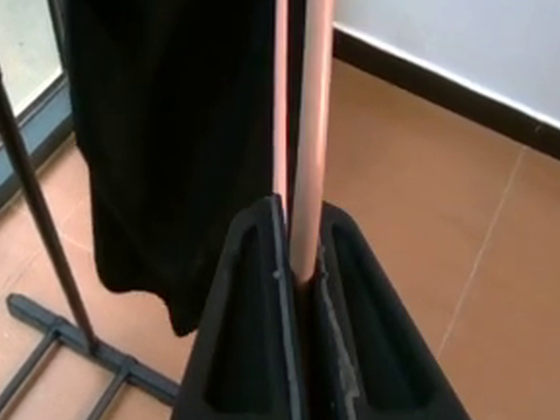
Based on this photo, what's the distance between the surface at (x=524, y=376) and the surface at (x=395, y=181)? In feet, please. 2.0 ft
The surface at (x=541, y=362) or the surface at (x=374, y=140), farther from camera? the surface at (x=374, y=140)
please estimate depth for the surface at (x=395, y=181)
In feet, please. 5.7 ft
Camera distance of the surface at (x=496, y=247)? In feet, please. 5.3 ft
